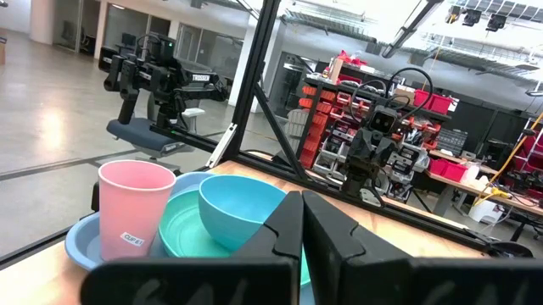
Measured from the camera, the farther of the surface at [42, 157] and the surface at [47, 187] is the surface at [42, 157].
From the lens, the surface at [514, 114] is about 3.58m away.
The z-distance from the camera to the surface at [412, 242] is 0.60m.
From the lens, the surface at [318, 139] is about 2.45m away.
distance from the surface at [47, 187] to the surface at [181, 24] is roughly 3.73m
